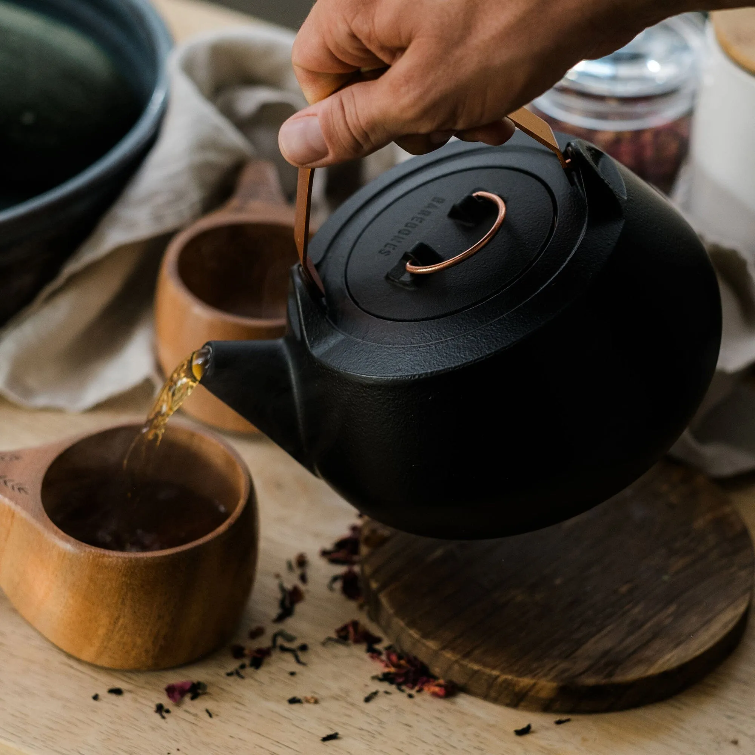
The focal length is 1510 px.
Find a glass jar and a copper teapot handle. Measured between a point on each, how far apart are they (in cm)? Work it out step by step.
Glass jar: at (635, 100), depth ≈ 78.0 cm
Copper teapot handle: at (307, 179), depth ≈ 56.5 cm
Offset across the image ≈ 17.4 cm
Depth offset = 78.0 - 56.5 = 21.5 cm
Distance = √(offset across the image² + depth offset²) = √(17.4² + 21.5²) = 27.7 cm
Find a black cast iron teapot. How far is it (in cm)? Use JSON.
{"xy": [484, 340], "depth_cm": 54.8}
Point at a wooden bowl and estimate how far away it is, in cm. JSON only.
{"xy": [227, 282], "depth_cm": 80.0}
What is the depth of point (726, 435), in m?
0.755
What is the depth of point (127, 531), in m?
0.651
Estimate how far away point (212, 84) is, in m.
0.875
